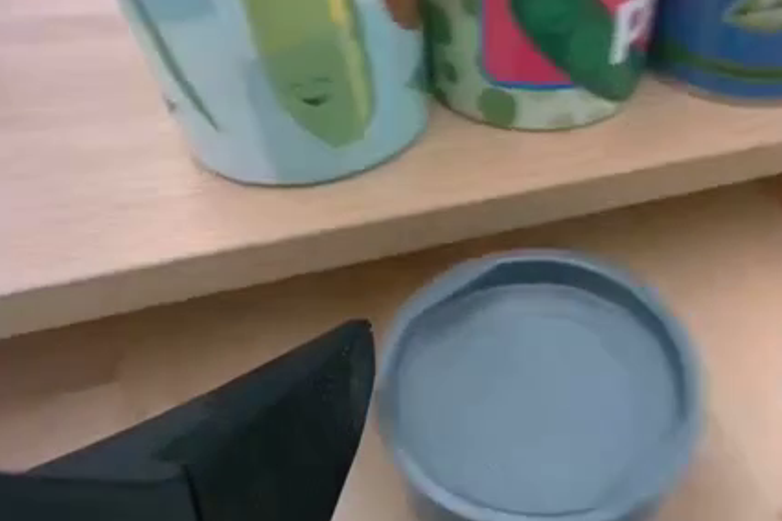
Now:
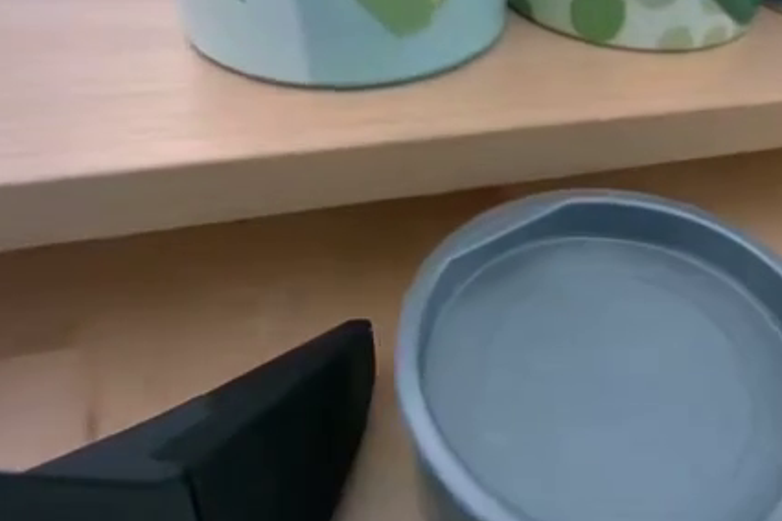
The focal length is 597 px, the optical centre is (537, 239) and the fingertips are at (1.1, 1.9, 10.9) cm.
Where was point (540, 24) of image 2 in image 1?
[458, 113]
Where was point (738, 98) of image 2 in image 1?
[616, 167]
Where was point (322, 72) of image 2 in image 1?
[286, 177]
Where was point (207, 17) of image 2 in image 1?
[200, 142]
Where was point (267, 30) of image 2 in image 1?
[243, 152]
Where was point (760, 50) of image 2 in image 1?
[637, 121]
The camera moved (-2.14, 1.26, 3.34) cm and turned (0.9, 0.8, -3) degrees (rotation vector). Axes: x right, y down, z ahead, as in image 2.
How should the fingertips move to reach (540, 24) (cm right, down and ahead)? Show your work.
Same point in image 1: (458, 113)
Lens distortion: small
Without the rotation = (458, 113) rotated by (-0.9, -0.8, 3) degrees = (456, 118)
Shift in y = 118 - 24 = 94 px
Pixels from centre = 118 - 239 = -121 px
Depth = (focal length * move down - pixels from centre * move ahead) / shift = (597 * 1.26 - (-121) * 3.34) / 94 = (752.22 - (-404.14)) / 94 = 1156.36 / 94 = 12.3 cm
Right of the camera = (x - centre x) * depth / focal length = (540 - 537) * 12.3 / 597 = 0.1 cm
Down from the camera = (y - centre y) * depth / focal length = (24 - 239) * 12.3 / 597 = -4.4 cm
Offset = (right, down, depth) - fingertips = (0.1, -4.4, 12.3) - (1.1, 1.9, 10.9) = (-1.0, -6.3, 1.4) cm
Between the fingers? no
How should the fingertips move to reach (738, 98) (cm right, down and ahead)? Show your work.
Same point in image 1: (616, 167)
Lens distortion: small
Without the rotation = (616, 167) rotated by (-0.9, -0.8, 3) degrees = (611, 181)
Shift in x = 611 - 738 = -127 px
Pixels from centre = 611 - 537 = 74 px
Depth = (focal length * move right - pixels from centre * move ahead) / shift = (597 * (-2.14) - 74 * 3.34) / (-127) = (-1277.58 - 247.16) / (-127) = -1524.74 / (-127) = 12.0 cm
Right of the camera = (x - centre x) * depth / focal length = (738 - 537) * 12.0 / 597 = 4.0 cm
Down from the camera = (y - centre y) * depth / focal length = (98 - 239) * 12.0 / 597 = -2.8 cm
Offset = (right, down, depth) - fingertips = (4.0, -2.8, 12.0) - (1.1, 1.9, 10.9) = (2.9, -4.7, 1.1) cm
Between the fingers? no
